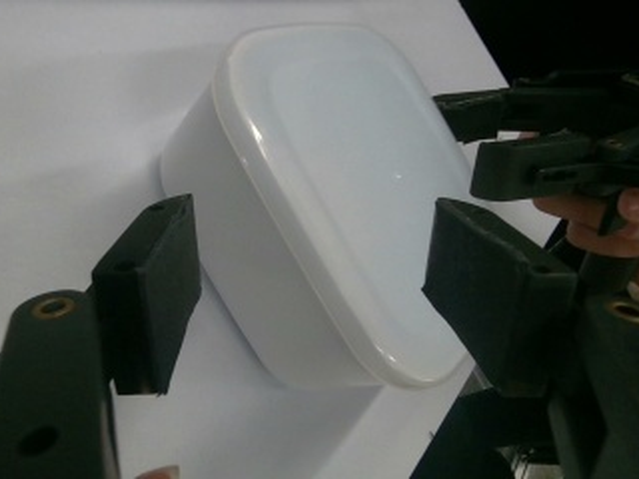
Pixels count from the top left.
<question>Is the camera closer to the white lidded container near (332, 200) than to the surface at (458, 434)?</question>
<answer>Yes.</answer>
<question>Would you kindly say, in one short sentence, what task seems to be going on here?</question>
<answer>Grippers seem to be reaching for a container, perhaps to pick it up or open it.</answer>
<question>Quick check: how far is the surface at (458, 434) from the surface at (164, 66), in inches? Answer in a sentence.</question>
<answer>I get 9.3 inches.</answer>
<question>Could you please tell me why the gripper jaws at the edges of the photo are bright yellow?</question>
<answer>The gripper jaws are actually black or very dark, not bright yellow.</answer>
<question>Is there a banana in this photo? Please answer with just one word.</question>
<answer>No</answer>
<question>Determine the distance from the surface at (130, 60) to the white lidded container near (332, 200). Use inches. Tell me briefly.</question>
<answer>Estimated: 4.6 inches.</answer>
